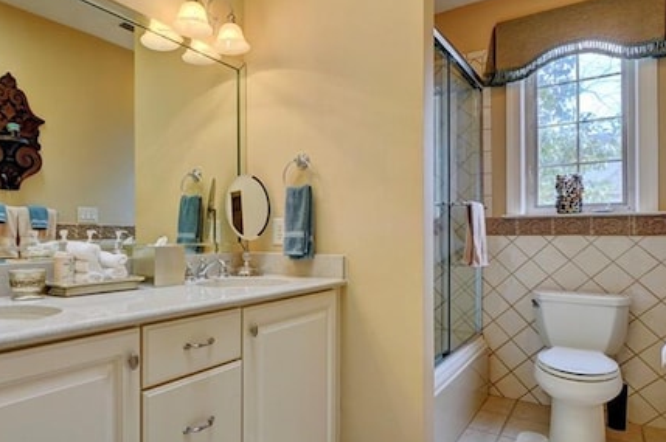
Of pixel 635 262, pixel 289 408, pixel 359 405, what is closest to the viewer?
pixel 289 408

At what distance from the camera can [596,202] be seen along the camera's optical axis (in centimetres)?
283

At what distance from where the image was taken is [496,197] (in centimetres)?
299

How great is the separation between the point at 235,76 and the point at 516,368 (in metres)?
2.42

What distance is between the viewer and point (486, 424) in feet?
8.24

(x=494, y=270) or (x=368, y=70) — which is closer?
(x=368, y=70)

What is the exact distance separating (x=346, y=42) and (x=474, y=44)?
1.54 m

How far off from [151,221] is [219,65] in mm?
880

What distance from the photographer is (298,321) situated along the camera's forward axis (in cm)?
159

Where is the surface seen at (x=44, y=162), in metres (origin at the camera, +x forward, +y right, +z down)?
(1.36, -1.00, -0.21)

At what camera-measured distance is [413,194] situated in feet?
5.71

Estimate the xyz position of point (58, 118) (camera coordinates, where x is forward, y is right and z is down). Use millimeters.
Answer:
(1408, -978, -365)

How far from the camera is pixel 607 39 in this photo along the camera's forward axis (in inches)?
107

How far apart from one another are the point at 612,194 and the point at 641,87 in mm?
605

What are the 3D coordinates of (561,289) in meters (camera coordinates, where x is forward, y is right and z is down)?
(2.76, 1.31, 0.41)

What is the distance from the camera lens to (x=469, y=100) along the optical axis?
291cm

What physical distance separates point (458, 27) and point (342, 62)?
5.33 feet

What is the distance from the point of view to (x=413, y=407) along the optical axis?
173 cm

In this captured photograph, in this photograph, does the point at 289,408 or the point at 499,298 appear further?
the point at 499,298

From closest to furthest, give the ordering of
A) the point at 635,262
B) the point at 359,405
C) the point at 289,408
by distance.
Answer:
the point at 289,408, the point at 359,405, the point at 635,262

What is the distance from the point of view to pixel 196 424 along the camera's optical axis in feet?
3.81

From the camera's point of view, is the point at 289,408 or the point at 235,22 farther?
the point at 235,22

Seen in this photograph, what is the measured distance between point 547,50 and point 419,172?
66.2 inches
